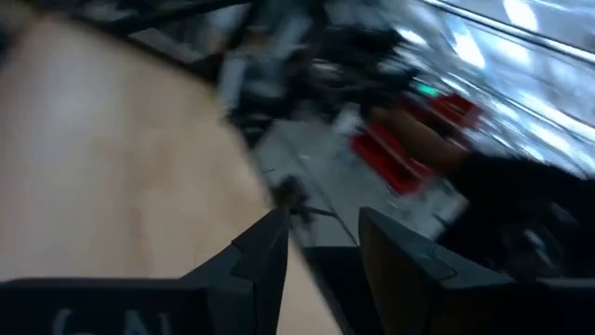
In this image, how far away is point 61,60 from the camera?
0.45 m

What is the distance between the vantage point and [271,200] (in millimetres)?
486

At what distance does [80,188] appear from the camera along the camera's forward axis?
281 millimetres

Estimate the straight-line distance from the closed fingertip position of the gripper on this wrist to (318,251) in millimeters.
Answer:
359

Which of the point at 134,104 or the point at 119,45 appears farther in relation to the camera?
the point at 119,45

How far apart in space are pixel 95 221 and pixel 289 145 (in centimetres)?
373.6

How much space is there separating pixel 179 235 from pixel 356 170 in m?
4.09

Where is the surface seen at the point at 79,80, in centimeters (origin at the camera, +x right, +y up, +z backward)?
(-31.7, 12.9, -42.8)

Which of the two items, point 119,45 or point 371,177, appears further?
point 371,177

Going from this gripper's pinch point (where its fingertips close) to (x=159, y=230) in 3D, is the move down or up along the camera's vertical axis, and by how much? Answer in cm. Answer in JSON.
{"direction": "down", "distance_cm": 4.1}

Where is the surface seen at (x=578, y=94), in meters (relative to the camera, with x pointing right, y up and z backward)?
(2.561, 0.699, -2.736)

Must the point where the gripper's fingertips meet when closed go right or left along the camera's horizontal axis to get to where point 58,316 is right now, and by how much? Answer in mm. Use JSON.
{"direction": "left", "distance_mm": 37}

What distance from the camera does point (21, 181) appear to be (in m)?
0.25

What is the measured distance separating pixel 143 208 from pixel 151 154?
0.356 feet

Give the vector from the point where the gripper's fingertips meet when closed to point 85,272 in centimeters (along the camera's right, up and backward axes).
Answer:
(-17.2, -5.8, -11.6)

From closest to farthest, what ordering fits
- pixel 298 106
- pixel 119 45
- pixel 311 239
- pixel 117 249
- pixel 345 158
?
pixel 117 249, pixel 311 239, pixel 119 45, pixel 298 106, pixel 345 158

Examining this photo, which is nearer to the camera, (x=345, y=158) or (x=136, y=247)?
(x=136, y=247)

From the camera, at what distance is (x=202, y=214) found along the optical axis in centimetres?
35.9

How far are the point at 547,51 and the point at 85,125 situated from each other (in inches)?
147.97

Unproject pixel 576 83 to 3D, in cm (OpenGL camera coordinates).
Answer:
(254.7, 80.2, -274.0)

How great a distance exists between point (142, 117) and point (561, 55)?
3.70 meters

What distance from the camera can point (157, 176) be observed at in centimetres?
36.4

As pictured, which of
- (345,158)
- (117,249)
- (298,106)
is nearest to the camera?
(117,249)

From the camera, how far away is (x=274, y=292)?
7.9 centimetres

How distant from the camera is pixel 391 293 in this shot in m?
0.08

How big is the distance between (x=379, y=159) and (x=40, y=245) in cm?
409.2

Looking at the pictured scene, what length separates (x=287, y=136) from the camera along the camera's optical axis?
3.96 meters
